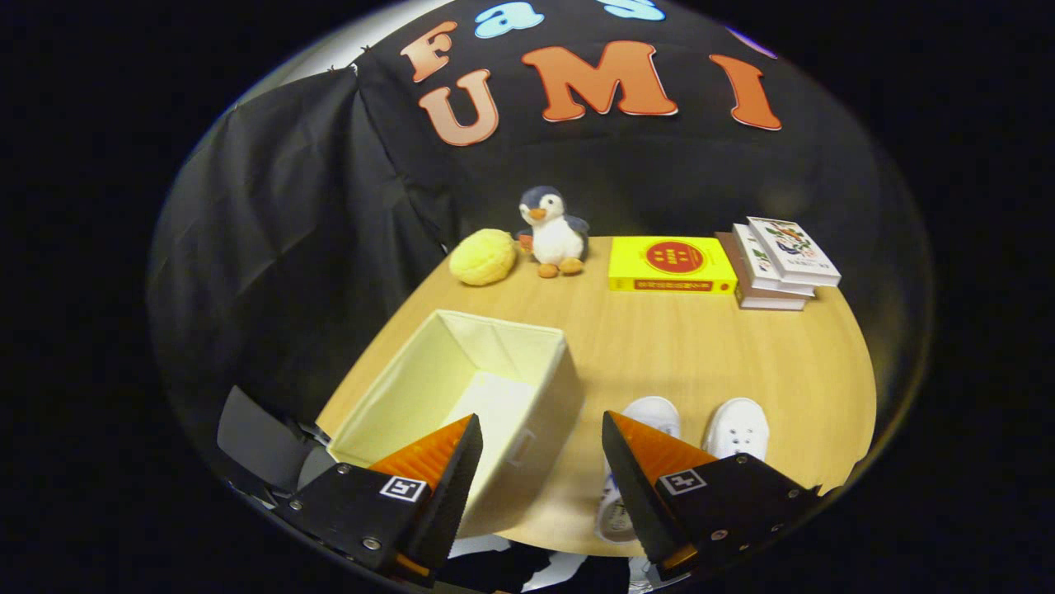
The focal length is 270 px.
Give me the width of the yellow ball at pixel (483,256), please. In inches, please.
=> 6.8
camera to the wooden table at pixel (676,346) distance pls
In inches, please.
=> 15.1
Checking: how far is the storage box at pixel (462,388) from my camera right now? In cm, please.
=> 39.1
